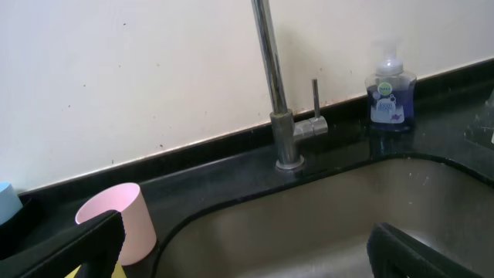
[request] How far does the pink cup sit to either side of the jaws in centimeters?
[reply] 17.3 to the left
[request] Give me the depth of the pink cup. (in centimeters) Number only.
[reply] 34.5
